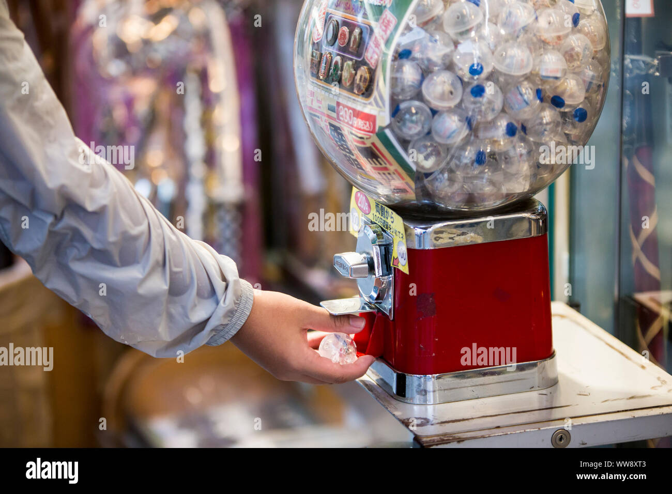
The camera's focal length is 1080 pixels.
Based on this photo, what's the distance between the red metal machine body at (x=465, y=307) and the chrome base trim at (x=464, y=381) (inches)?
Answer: My estimate is 2.9 in.
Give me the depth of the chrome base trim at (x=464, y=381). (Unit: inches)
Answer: About 42.8 in.
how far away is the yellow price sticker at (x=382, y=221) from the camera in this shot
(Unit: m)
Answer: 1.115 m, roughly.
